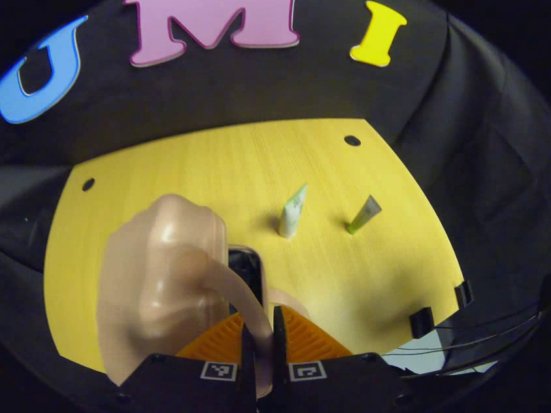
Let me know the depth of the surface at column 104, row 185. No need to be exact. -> 0.42 metres.
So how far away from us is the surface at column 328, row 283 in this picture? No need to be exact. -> 0.36 metres.
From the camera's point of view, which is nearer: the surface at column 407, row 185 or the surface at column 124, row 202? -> The surface at column 124, row 202.
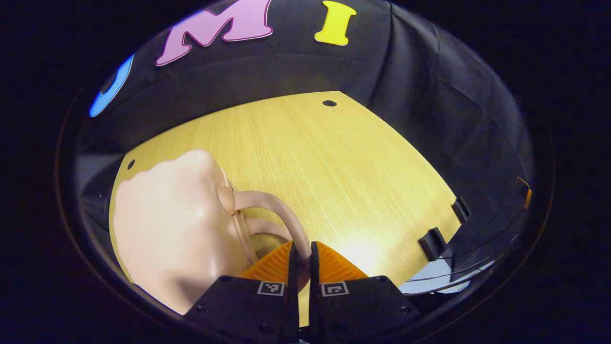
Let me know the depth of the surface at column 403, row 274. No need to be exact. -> 0.18 metres.
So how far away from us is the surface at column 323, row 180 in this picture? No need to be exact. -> 0.31 metres.
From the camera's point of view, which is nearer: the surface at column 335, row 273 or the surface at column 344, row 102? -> The surface at column 335, row 273.
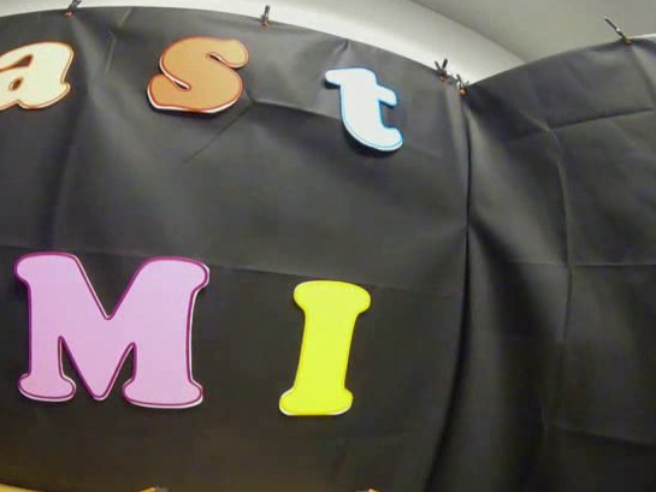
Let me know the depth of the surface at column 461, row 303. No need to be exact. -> 0.91 metres.
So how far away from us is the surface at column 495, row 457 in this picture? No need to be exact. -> 0.71 metres.
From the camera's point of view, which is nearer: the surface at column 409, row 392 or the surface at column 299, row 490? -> The surface at column 299, row 490.
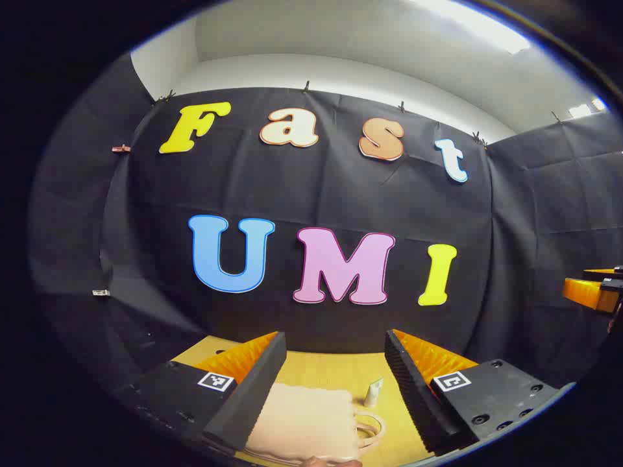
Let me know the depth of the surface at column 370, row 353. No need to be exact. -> 0.73 metres.
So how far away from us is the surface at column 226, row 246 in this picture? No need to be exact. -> 0.68 metres.
